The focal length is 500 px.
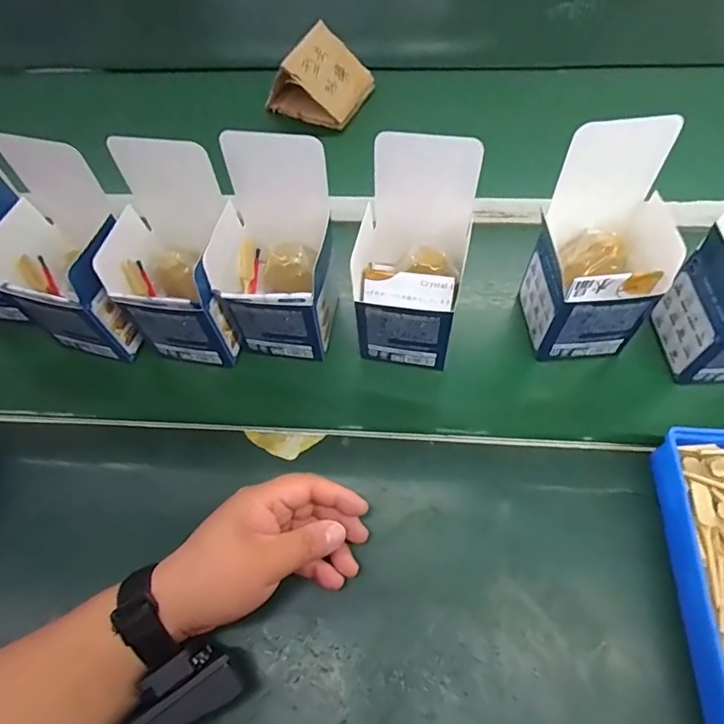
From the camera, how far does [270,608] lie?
36.2 cm

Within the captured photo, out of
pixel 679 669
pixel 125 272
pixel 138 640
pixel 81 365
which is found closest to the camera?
pixel 138 640

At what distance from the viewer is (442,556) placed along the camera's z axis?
0.385 m

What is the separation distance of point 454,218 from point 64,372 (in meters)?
0.463

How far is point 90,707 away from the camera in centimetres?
29.9

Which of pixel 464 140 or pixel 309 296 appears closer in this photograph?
pixel 464 140

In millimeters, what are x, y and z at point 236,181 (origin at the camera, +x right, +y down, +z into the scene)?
(-104, -149, 410)

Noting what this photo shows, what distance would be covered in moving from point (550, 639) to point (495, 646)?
0.128ft

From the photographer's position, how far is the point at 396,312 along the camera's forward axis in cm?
40.8

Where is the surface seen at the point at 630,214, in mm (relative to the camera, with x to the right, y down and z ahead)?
(226, -125, 418)

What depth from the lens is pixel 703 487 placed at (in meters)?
0.380

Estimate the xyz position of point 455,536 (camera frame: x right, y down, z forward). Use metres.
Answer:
(0.074, 0.138, 0.391)

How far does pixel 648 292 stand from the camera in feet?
1.317

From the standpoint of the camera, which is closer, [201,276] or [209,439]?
[201,276]

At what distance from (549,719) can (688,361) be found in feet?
1.008

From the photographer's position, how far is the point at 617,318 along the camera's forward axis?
412mm

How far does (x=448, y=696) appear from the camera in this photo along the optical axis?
339 mm

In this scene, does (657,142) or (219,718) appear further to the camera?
(657,142)

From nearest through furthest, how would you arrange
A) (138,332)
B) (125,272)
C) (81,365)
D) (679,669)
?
(679,669)
(125,272)
(138,332)
(81,365)

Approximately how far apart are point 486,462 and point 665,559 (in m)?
0.147

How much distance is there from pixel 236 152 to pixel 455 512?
332mm

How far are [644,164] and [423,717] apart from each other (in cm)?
43.5

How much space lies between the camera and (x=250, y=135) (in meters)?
0.375
